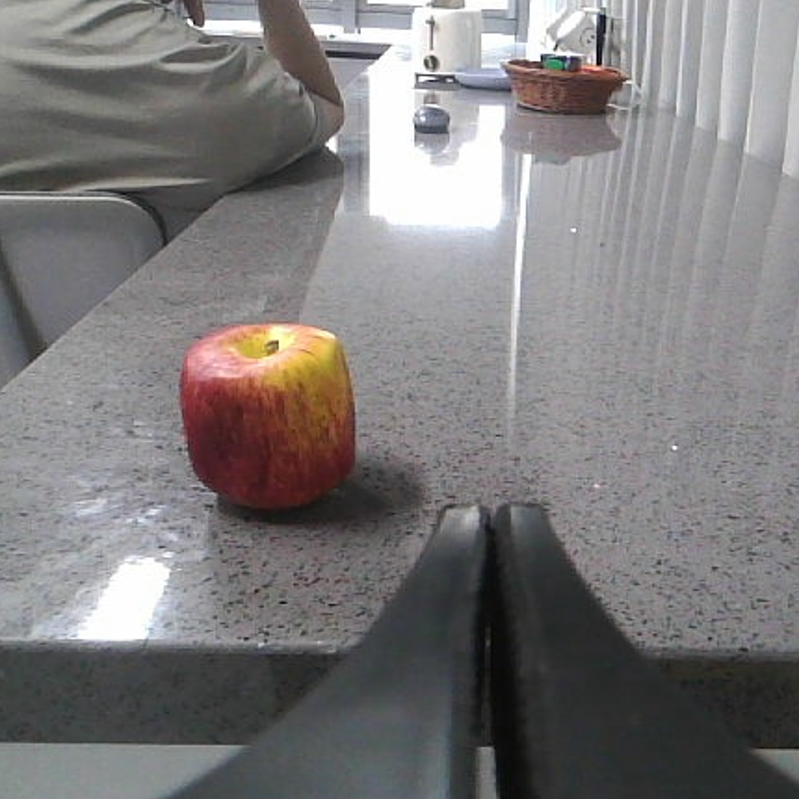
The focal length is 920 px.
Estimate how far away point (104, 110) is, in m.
0.865
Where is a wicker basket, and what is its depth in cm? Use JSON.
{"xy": [565, 90], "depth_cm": 173.1}
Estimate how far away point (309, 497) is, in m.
0.363
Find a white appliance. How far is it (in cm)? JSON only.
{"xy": [445, 39], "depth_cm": 219.3}
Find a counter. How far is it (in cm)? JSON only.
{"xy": [720, 391], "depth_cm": 51.0}
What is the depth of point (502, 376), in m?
0.514
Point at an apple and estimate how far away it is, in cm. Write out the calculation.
Position in the image: (268, 415)
Opposite edges: (263, 323), (273, 509)
Span in pixels = √((273 - 263)² + (509 - 323)²) = 186 px
Real span ≈ 7.6 cm
Distance from the camera = focal length · real span / span in pixels = 920 · 7.6 / 186 = 37.6 cm
